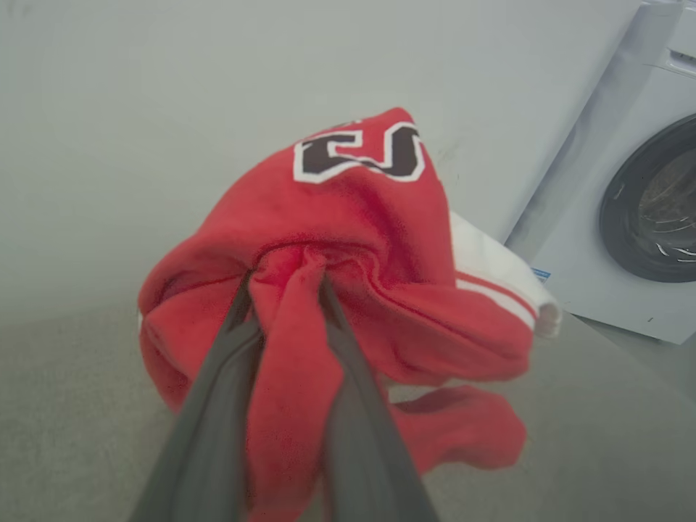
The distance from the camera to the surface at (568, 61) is 666 millimeters.
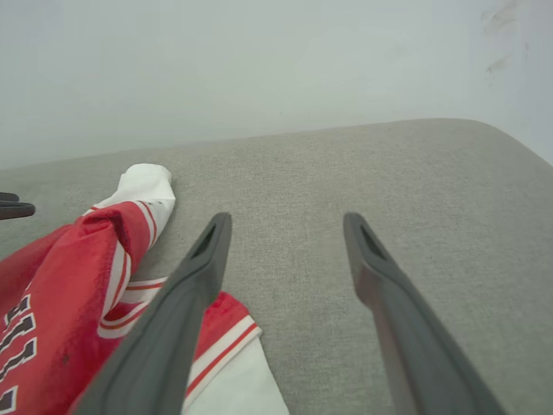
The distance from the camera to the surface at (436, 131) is 405 millimeters.
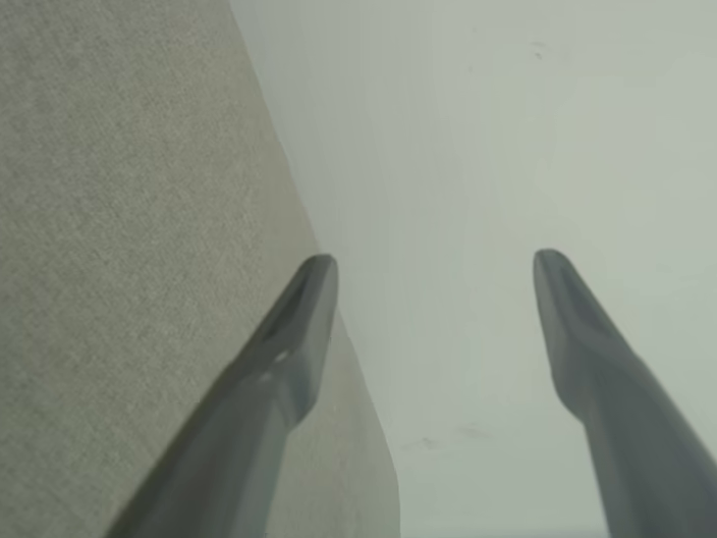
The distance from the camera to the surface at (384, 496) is 573 millimeters.
